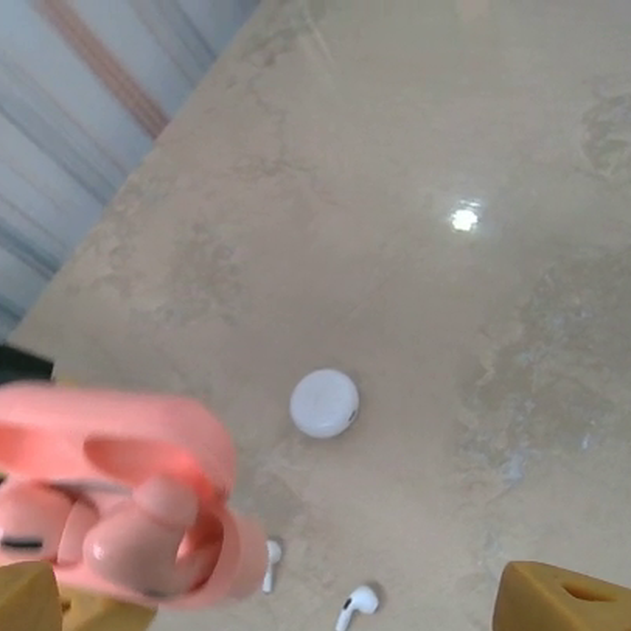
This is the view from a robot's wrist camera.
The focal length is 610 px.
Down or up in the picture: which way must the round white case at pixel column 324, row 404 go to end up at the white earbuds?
Down

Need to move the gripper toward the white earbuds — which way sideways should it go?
Right

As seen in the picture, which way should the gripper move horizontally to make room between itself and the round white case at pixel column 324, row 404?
Left

